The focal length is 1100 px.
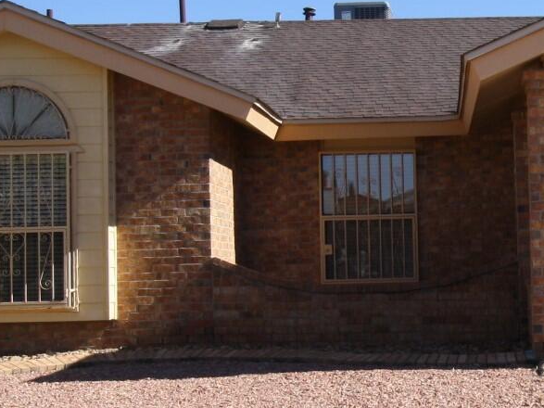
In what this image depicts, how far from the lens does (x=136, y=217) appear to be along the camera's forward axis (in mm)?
12098

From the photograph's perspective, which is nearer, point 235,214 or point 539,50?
point 539,50

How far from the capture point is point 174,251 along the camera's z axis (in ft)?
39.5

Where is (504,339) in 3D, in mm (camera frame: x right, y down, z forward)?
(2511, 1477, 11720)

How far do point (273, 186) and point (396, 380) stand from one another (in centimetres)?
473

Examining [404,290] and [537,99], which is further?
[404,290]

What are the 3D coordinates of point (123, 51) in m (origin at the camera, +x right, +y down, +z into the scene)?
(-1.52, -1.59, 11.66)

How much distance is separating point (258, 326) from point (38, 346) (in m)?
2.33

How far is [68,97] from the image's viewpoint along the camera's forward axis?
39.4ft

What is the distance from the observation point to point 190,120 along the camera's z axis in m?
12.0

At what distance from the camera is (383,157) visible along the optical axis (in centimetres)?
1347

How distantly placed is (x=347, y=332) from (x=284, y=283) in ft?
4.07

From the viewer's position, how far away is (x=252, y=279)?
1198 centimetres

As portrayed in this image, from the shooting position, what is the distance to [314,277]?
13.5 m

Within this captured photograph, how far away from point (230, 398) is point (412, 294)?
352cm

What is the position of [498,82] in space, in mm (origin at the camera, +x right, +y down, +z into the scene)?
(2197, -1178, 10482)

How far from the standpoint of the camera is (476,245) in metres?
13.2

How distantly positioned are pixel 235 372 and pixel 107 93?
352cm

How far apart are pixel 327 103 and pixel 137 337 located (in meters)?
3.53

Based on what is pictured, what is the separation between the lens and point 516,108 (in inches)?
484

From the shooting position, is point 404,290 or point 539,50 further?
point 404,290
